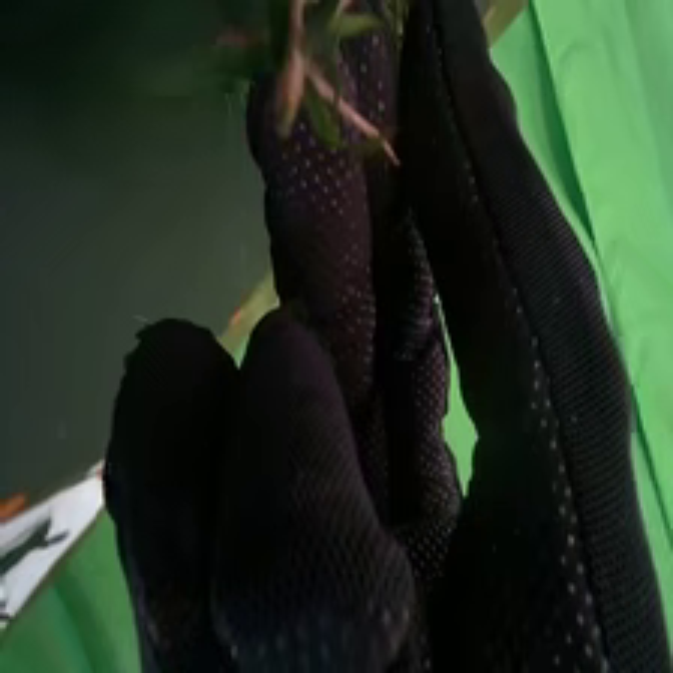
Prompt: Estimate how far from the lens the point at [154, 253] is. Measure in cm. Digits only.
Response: 16.6

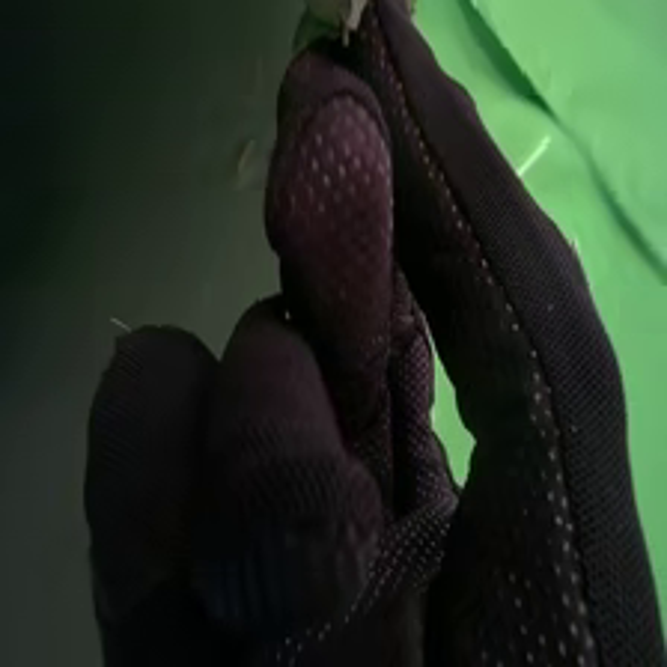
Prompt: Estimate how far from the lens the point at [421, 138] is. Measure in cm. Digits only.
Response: 6.9

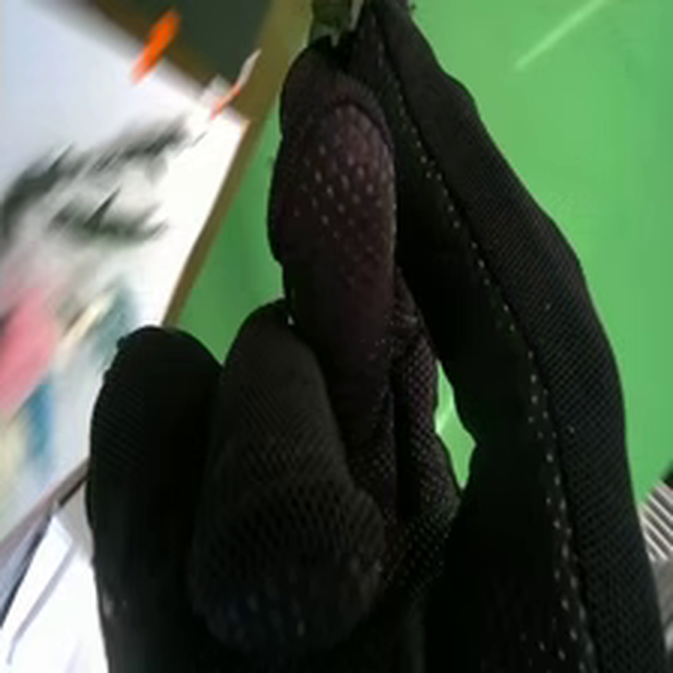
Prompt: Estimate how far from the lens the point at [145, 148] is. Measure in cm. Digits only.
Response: 23.3

